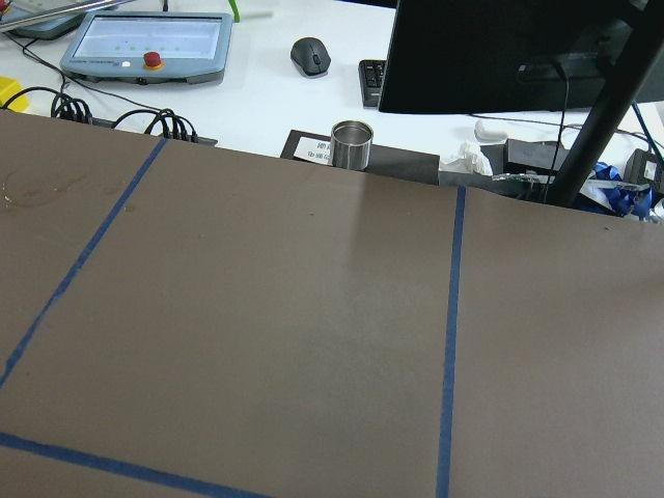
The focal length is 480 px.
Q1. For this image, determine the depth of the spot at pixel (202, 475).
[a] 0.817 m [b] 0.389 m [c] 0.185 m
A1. b

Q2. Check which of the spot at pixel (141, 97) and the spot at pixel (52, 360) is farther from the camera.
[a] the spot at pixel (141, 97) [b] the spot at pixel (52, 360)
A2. a

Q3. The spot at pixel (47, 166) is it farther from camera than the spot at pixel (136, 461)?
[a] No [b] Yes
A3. b

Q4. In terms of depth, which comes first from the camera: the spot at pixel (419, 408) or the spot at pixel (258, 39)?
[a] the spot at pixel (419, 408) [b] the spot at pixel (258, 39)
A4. a

